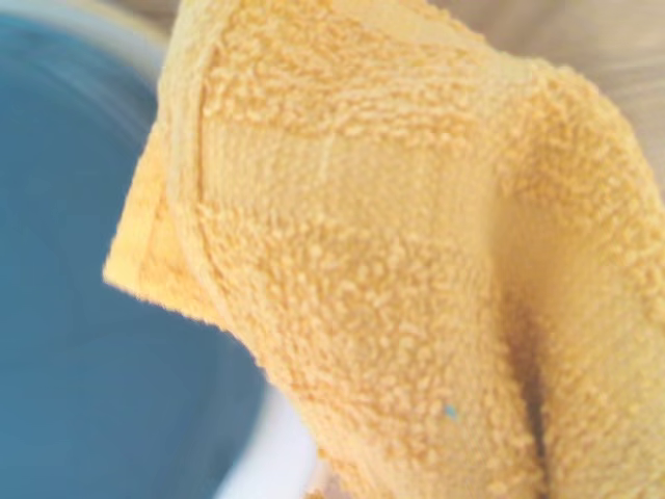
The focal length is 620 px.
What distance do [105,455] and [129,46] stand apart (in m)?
0.152

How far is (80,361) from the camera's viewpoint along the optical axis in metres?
0.235

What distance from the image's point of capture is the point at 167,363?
0.768 feet

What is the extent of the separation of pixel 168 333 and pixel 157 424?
37 millimetres

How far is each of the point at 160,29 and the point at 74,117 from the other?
4.3 centimetres

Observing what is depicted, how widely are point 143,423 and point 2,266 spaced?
0.253 feet

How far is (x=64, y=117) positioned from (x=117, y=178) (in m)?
0.027

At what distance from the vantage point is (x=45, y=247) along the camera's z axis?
0.226m

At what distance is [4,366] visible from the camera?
0.234 m

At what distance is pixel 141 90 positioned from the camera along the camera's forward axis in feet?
0.699

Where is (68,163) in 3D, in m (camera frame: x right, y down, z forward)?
(-0.095, -0.031, 0.220)

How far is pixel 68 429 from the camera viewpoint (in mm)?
240

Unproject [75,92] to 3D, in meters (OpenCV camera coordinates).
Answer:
(-0.091, -0.055, 0.216)

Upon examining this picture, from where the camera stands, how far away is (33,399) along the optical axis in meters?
0.238

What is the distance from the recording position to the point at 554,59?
212mm

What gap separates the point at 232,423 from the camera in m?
0.236

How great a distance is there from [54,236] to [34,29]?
0.071 metres

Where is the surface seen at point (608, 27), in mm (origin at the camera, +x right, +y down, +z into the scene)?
(89, -75, 209)
